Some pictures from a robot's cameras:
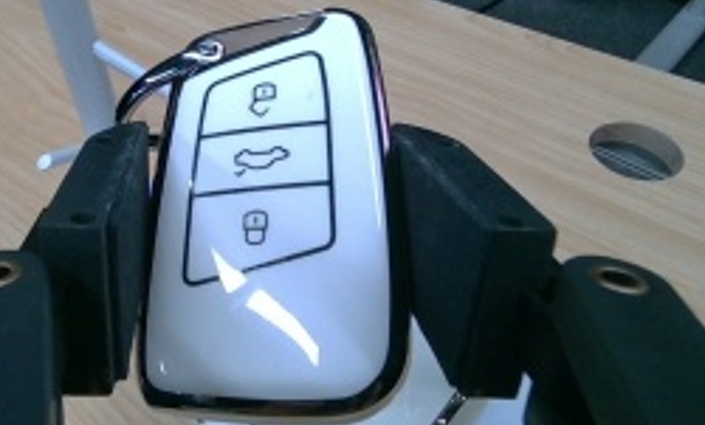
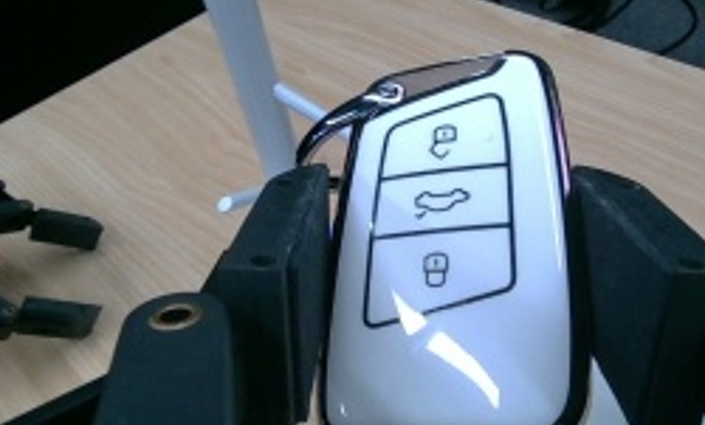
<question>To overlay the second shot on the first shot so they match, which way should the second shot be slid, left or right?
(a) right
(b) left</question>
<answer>b</answer>
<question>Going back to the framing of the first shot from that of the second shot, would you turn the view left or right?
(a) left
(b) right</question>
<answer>b</answer>
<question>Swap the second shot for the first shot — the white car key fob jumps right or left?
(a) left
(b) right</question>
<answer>a</answer>
